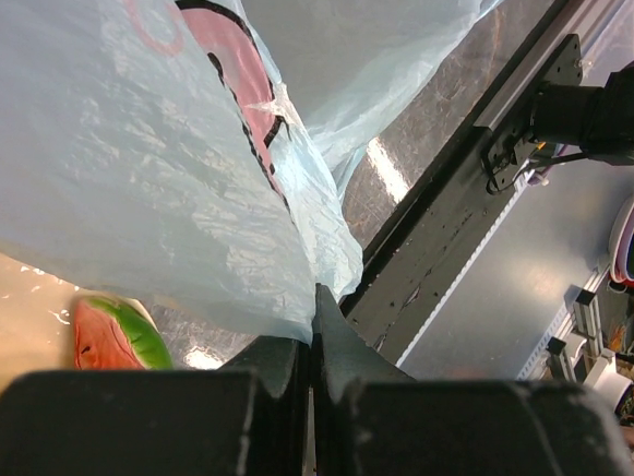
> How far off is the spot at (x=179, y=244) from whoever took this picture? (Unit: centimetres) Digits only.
10.4
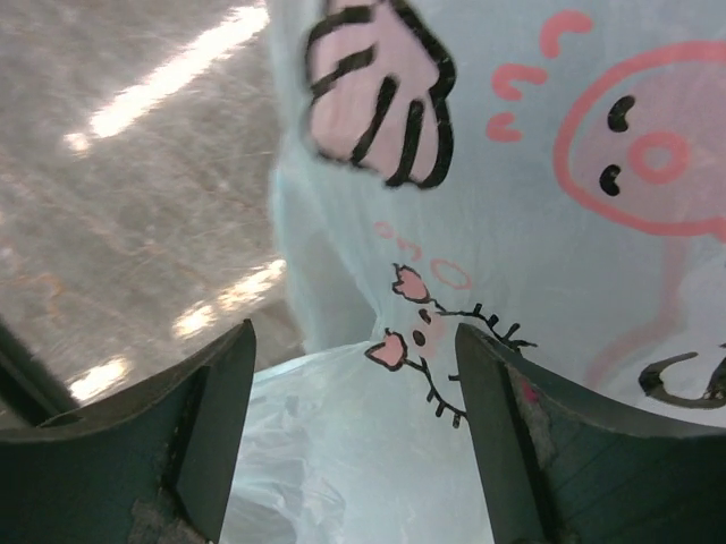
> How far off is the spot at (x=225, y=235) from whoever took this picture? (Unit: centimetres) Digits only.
24.0
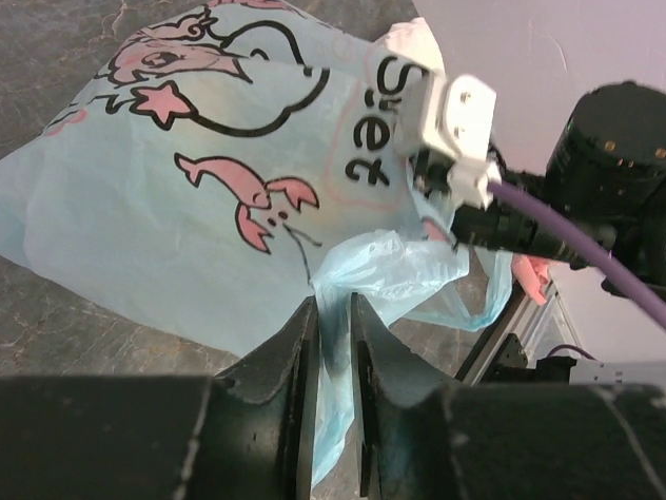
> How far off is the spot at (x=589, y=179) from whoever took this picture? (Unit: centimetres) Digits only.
20.9
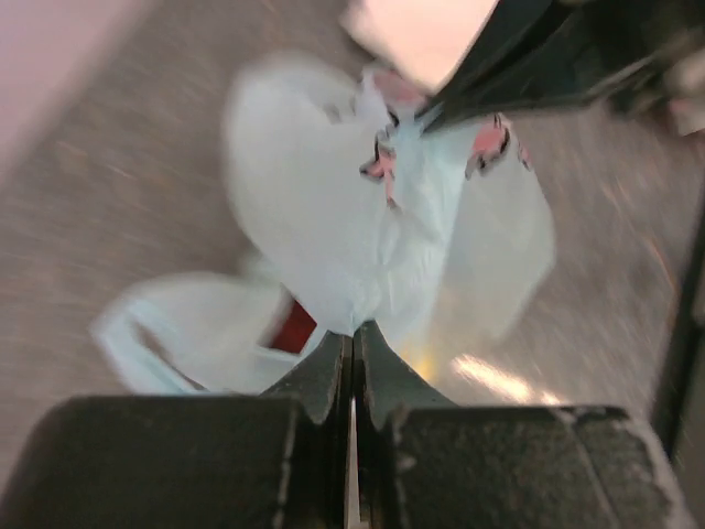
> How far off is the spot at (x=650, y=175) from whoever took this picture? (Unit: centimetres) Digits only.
52.2
